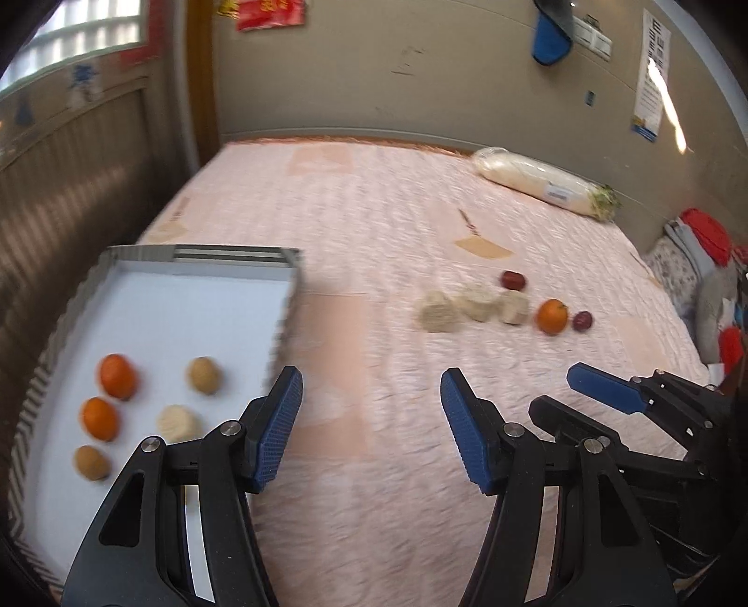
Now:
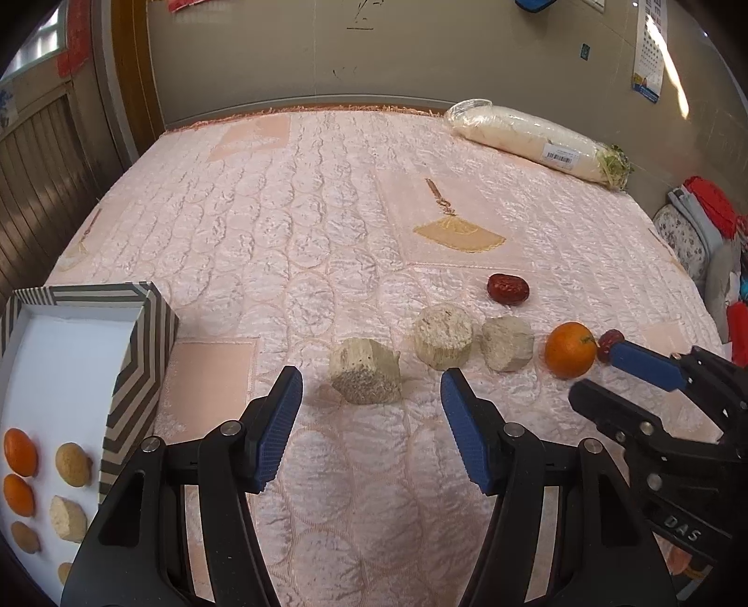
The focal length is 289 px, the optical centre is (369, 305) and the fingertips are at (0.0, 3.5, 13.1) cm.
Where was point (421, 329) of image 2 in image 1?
[465, 293]
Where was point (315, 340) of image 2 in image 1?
[402, 298]
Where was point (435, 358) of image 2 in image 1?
[472, 310]
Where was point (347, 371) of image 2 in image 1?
[431, 305]
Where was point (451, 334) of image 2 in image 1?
[481, 296]
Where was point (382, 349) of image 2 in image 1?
[447, 298]
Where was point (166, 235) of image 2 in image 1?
[270, 225]
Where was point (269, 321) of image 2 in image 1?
[371, 285]
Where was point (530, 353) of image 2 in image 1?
[527, 312]
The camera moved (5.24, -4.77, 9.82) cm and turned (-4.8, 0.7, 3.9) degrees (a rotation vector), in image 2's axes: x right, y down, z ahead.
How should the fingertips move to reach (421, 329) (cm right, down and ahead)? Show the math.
Match in image 1: (465, 293)
Lens distortion: small
Without the rotation = (465, 293) rotated by (4.8, -0.7, -3.9) degrees = (460, 262)
Shift in y = 262 - 329 = -67 px
Pixels from centre = 262 - 305 = -43 px
Depth = (focal length * move down - pixels from centre * move ahead) / shift = (289 * (-4.77) - (-43) * 9.82) / (-67) = (-1378.53 - (-422.26)) / (-67) = -956.27 / (-67) = 14.3 cm
Right of the camera = (x - centre x) * depth / focal length = (421 - 369) * 14.3 / 289 = 2.6 cm
Down from the camera = (y - centre y) * depth / focal length = (329 - 305) * 14.3 / 289 = 1.2 cm
From the fingertips = (right, down, depth) - fingertips = (2.6, 1.2, 14.3) - (0.0, 3.5, 13.1) = (2.6, -2.3, 1.2) cm
Would closing now pinch that exact spot? no
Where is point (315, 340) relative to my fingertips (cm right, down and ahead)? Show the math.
Match in image 1: (402, 298)
Lens distortion: small
Without the rotation = (402, 298) rotated by (4.8, -0.7, -3.9) degrees = (397, 272)
Shift in x = 397 - 315 = 82 px
Pixels from centre = 397 - 369 = 28 px
Depth = (focal length * move right - pixels from centre * move ahead) / shift = (289 * 5.24 - 28 * 9.82) / 82 = (1514.36 - 274.96) / 82 = 1239.4 / 82 = 15.1 cm
Right of the camera = (x - centre x) * depth / focal length = (315 - 369) * 15.1 / 289 = -2.8 cm
Down from the camera = (y - centre y) * depth / focal length = (340 - 305) * 15.1 / 289 = 1.8 cm
From the fingertips = (right, down, depth) - fingertips = (-2.8, 1.8, 15.1) - (0.0, 3.5, 13.1) = (-2.8, -1.7, 2.0) cm
Would closing now pinch that exact spot? no
